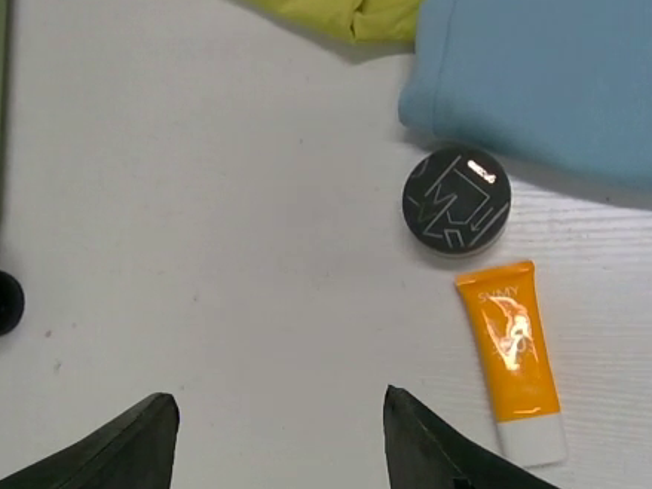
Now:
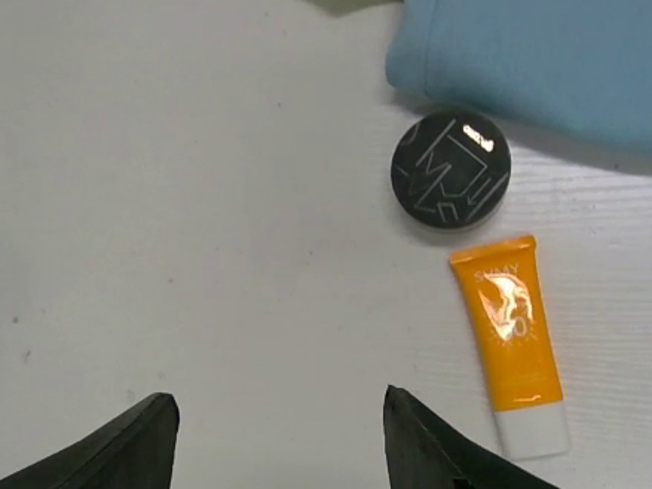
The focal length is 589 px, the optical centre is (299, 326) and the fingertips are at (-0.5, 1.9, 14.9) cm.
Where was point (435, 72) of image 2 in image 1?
[443, 113]
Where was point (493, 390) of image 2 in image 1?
[495, 402]
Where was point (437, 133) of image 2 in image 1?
[444, 167]
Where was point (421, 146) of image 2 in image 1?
[429, 179]
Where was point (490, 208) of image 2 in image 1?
[492, 236]
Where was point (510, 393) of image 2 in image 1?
[511, 405]
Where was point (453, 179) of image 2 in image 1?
[459, 208]
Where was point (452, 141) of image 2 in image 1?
[458, 175]
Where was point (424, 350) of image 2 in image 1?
[430, 365]
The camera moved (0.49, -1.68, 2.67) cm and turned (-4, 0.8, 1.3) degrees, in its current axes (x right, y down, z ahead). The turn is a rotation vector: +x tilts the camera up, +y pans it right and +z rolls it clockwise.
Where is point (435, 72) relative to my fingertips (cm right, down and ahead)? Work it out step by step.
Same point in image 1: (443, 113)
Lens distortion: small
With the camera's turn undone = (443, 113) rotated by (4, -0.8, -1.3) degrees = (433, 63)
Parallax in y = 63 - 72 = -9 px, too small to triangulate
Estimated depth ≈ 29.9 cm
Right of the camera = (x - centre x) * depth / focal length = (435 - 299) * 29.9 / 589 = 6.9 cm
Down from the camera = (y - centre y) * depth / focal length = (72 - 326) * 29.9 / 589 = -12.9 cm
Offset = (right, down, depth) - fingertips = (6.9, -12.9, 29.9) - (-0.5, 1.9, 14.9) = (7.4, -14.8, 15.0) cm
Would the fingertips close on that exact spot? no
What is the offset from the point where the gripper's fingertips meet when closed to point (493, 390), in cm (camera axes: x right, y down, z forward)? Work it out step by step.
Same point in image 1: (495, 402)
Lens distortion: small
With the camera's turn undone = (495, 402) rotated by (4, -0.8, -1.3) degrees = (486, 356)
Parallax in y = 356 - 390 = -34 px
Pixels from centre = 356 - 326 = 30 px
Depth = (focal length * move down - pixels from centre * move ahead) / parallax = (589 * (-1.68) - 30 * 2.67) / (-34) = (-989.52 - 80.1) / (-34) = -1069.62 / (-34) = 31.5 cm
Right of the camera = (x - centre x) * depth / focal length = (493 - 299) * 31.5 / 589 = 10.4 cm
Down from the camera = (y - centre y) * depth / focal length = (390 - 326) * 31.5 / 589 = 3.4 cm
Offset = (right, down, depth) - fingertips = (10.4, 3.4, 31.5) - (-0.5, 1.9, 14.9) = (10.9, 1.5, 16.6) cm
Would the fingertips close on that exact spot? no
